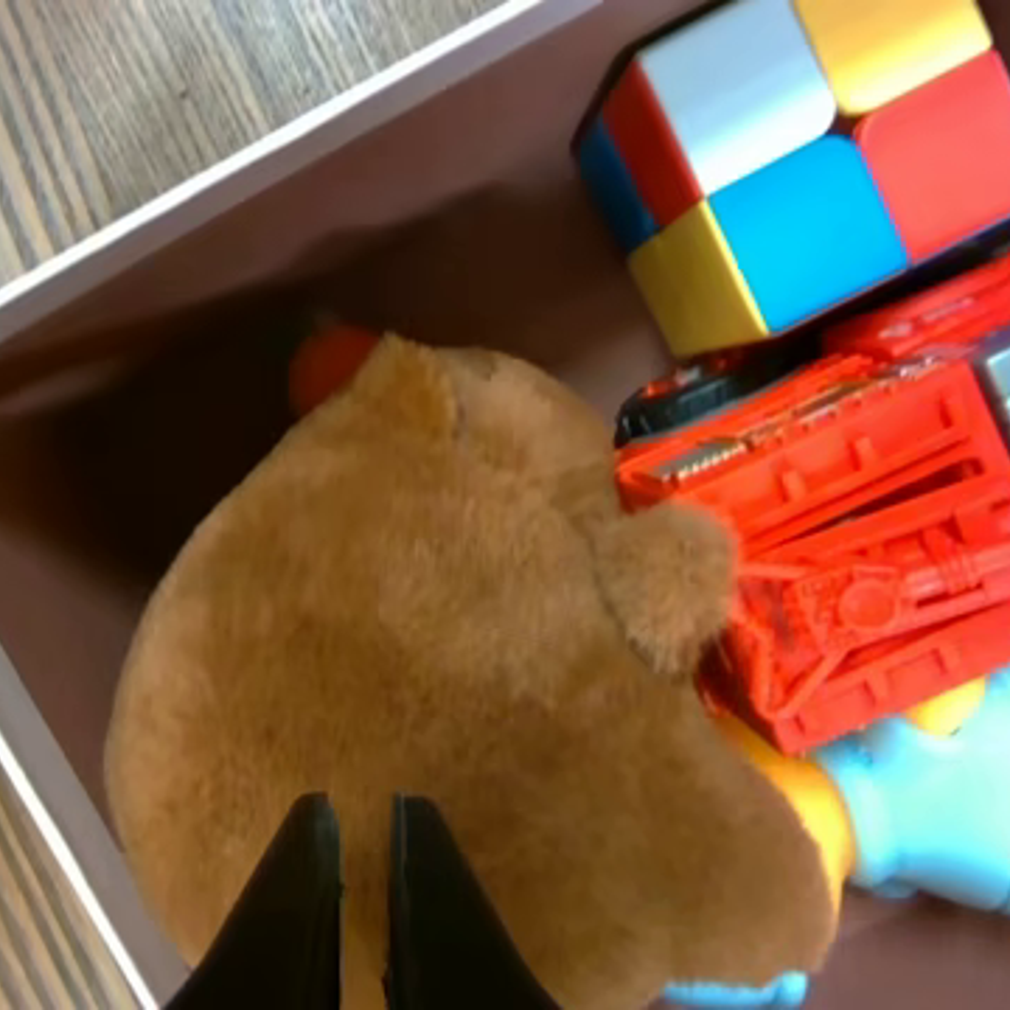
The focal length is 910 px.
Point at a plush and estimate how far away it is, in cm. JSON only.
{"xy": [425, 632], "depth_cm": 11.9}
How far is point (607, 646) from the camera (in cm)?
12.0
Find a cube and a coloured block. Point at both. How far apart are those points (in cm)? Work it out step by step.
Cube: at (893, 43), depth: about 14.1 cm
Coloured block: at (800, 214), depth: about 14.4 cm
Offset across the image: about 2.9 cm
Depth offset = 14.4 - 14.1 = 0.3 cm
Total distance = sqrt(offset across the image^2 + depth offset^2) = sqrt(2.9^2 + 0.3^2) = 2.9 cm
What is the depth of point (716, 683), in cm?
13.5
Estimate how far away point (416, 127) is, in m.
0.124
